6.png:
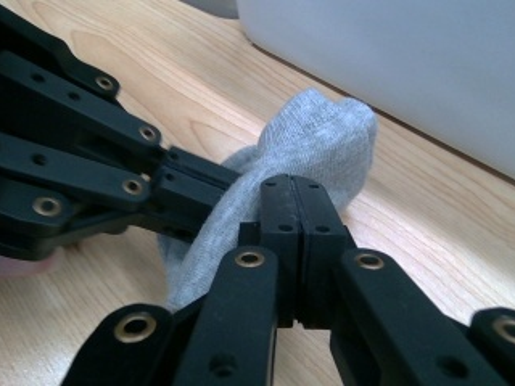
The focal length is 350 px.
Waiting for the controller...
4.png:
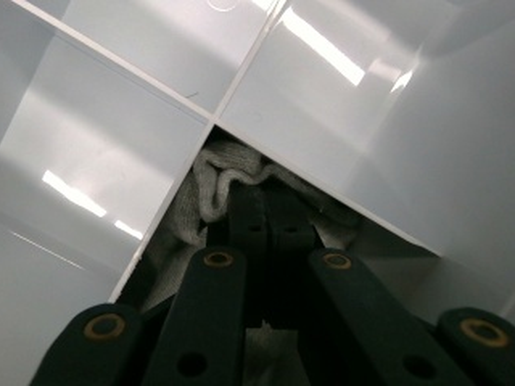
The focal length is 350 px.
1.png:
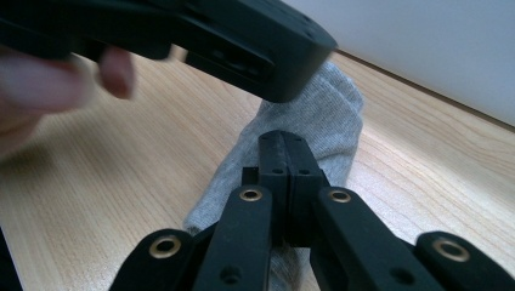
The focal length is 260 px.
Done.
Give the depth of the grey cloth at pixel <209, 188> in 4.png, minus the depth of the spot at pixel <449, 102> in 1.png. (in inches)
-2.0 inches
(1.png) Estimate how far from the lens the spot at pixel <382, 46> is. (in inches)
Roughly 6.1 inches
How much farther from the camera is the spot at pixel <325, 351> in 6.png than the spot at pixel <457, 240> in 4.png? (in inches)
1.6 inches
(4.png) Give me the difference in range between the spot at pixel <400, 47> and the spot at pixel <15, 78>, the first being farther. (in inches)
Roughly 0.9 inches
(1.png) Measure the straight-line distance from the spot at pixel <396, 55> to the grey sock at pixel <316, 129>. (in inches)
Roughly 3.6 inches
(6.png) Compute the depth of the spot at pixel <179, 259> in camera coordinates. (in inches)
Roughly 4.5 inches
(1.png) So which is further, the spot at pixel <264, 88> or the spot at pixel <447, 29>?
The spot at pixel <447, 29>
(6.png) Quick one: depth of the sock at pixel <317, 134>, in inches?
Roughly 3.6 inches
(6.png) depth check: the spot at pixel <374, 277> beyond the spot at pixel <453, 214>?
No
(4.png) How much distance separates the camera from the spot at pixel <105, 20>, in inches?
Roughly 4.4 inches
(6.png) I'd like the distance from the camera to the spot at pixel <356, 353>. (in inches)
Roughly 2.5 inches
